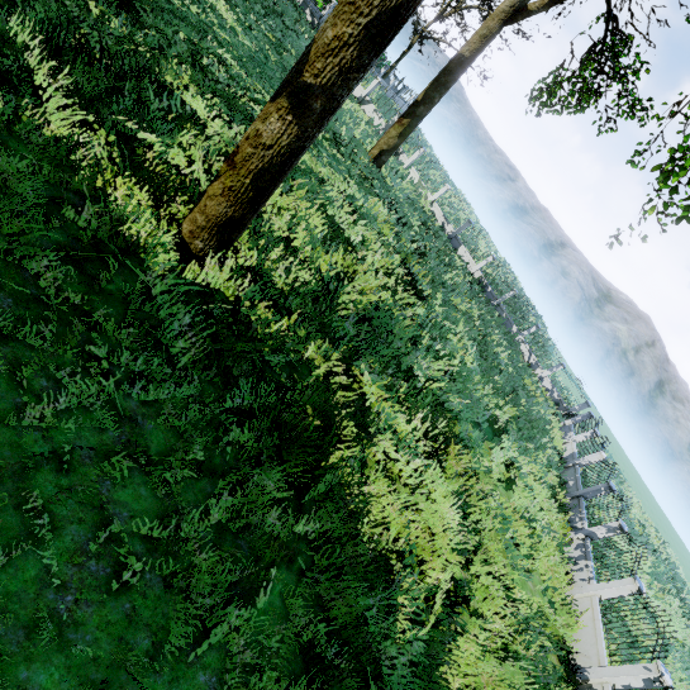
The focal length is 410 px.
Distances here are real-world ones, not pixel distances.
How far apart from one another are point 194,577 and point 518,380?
77.9 feet

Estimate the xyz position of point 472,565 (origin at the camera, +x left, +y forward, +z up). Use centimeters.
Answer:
(-319, 1013, -553)

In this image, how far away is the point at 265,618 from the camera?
525 cm

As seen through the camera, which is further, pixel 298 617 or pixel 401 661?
pixel 401 661

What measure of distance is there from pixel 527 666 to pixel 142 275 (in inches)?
453

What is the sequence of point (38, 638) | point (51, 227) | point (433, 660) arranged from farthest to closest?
point (433, 660) > point (51, 227) > point (38, 638)

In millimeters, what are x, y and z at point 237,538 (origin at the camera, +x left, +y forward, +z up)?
(1515, 5529, -2721)

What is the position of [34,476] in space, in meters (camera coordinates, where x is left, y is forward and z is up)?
(3.28, 4.09, -1.39)

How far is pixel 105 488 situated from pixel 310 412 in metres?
4.25

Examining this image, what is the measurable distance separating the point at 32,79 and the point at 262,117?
176 inches

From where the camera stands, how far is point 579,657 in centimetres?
1154

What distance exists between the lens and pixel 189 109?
33.9 ft

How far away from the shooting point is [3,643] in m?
3.30

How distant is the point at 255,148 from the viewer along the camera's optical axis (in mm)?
6321

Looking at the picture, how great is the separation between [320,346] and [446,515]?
5.15 meters

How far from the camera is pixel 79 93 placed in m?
7.30

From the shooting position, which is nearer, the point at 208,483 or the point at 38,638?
the point at 38,638

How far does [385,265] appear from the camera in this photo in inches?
629

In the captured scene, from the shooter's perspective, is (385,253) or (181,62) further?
(385,253)

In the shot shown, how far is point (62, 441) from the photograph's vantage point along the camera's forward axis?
446cm

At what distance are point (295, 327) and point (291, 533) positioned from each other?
4.62 meters

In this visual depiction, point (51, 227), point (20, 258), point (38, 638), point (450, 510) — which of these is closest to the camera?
point (38, 638)

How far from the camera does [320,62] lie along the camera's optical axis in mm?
5524
